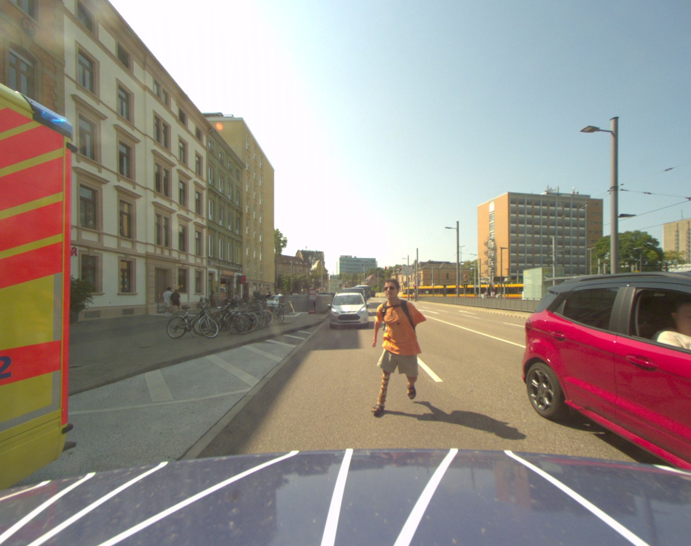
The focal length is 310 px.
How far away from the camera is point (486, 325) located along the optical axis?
14173 millimetres

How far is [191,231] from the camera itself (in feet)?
85.7

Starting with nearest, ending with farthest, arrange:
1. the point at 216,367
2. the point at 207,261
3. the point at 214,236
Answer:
the point at 216,367 → the point at 207,261 → the point at 214,236

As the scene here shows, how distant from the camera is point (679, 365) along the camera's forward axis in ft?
7.45

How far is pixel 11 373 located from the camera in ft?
5.86

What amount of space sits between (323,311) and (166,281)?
11636 mm

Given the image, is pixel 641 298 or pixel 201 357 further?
pixel 201 357

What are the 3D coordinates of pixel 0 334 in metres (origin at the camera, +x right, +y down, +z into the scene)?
(-1.99, 0.36, 1.78)

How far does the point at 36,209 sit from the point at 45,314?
66cm

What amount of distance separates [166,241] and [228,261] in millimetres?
10601

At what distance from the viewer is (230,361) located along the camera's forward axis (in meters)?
7.33

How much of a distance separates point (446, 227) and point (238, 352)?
29.6m

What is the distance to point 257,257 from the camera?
43.6 meters

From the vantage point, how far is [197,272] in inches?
1087

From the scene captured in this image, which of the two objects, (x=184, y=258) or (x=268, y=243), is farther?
(x=268, y=243)

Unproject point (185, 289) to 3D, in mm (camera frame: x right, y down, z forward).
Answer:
(-13075, 1370, 25214)

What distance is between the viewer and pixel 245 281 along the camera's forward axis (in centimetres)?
3554

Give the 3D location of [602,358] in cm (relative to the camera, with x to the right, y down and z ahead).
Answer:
(222, 74, 260)

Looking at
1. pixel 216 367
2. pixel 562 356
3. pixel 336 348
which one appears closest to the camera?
pixel 562 356

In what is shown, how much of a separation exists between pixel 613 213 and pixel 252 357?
1553cm

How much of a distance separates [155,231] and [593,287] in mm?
36215

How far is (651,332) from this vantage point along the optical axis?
2.52 metres

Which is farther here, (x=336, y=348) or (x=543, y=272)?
(x=543, y=272)
